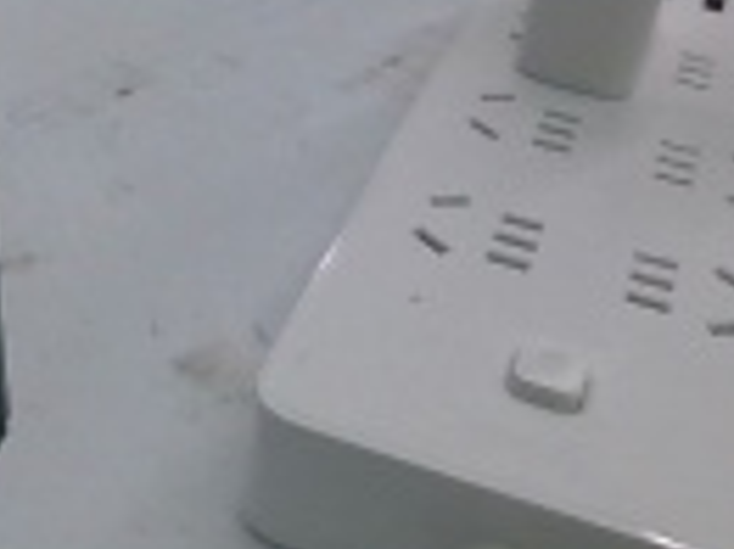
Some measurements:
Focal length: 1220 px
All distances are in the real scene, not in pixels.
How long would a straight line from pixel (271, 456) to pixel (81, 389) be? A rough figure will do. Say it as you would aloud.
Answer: fifty-two millimetres
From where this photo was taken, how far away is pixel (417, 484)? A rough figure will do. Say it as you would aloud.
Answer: one hundred eighty-three millimetres
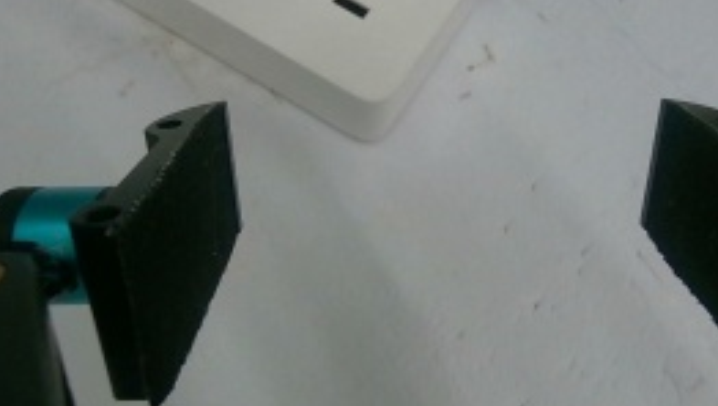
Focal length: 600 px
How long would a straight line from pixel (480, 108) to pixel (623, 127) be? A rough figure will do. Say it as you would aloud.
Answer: fifty-six millimetres
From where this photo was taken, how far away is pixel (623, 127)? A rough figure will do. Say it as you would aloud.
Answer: two hundred twenty-one millimetres
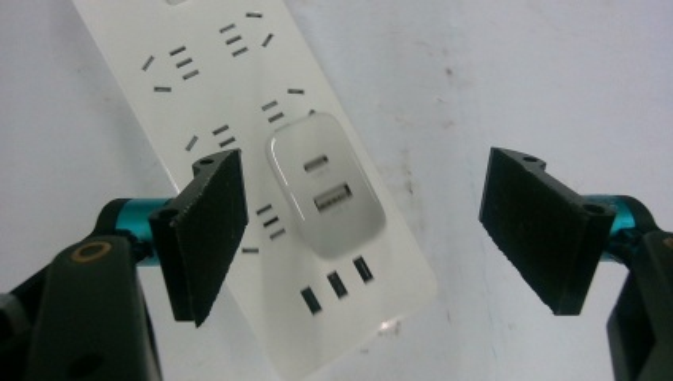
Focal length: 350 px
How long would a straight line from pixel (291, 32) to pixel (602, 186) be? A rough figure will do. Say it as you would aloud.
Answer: two hundred eight millimetres
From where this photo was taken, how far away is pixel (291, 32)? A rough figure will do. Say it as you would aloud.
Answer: one hundred sixty-six millimetres
